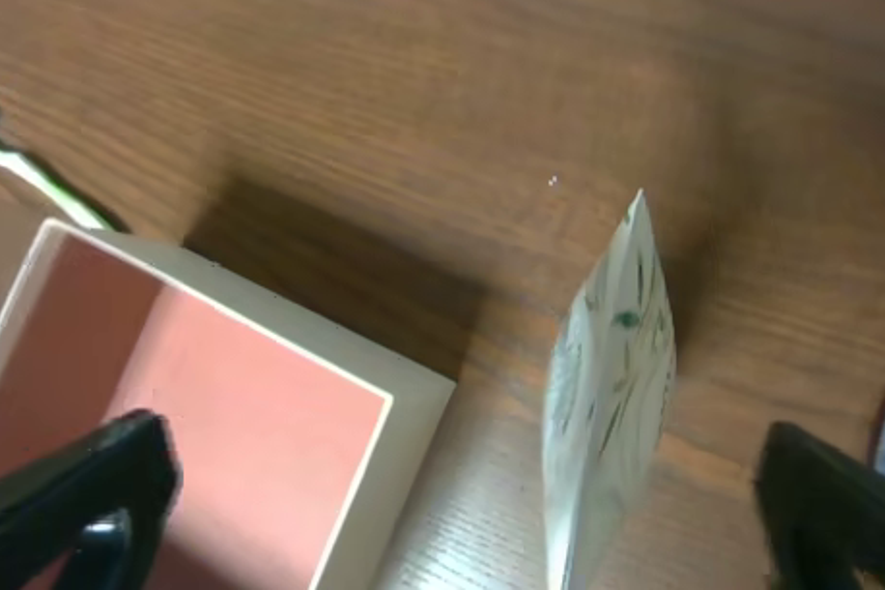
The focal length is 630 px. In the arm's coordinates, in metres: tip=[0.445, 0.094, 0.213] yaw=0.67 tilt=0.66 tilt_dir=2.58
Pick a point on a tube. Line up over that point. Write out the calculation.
Tube: at (611, 397)
Going straight down, the gripper lands at: (572, 395)
Offset right in the picture ≈ 0.023 m
Offset up in the picture ≈ 0.010 m
Picture right, in the arm's axes = (cos(yaw), sin(yaw)) = (cos(0.67), sin(0.67)) = (0.784, 0.621)
Picture up, in the arm's axes = (-sin(yaw), cos(yaw)) = (-0.621, 0.784)
Move = offset right · picture right + offset up · picture up = 0.023 · (0.784, 0.621) + 0.010 · (-0.621, 0.784) = (0.012, 0.022) m
New position = tip + move = (0.445, 0.094) + (0.012, 0.022) = (0.457, 0.116) m
Length of the move = √(0.012² + 0.022²) = 0.025 m
Lined up already (within 0.02 m)? 0.025 ≥ 0.02, so no
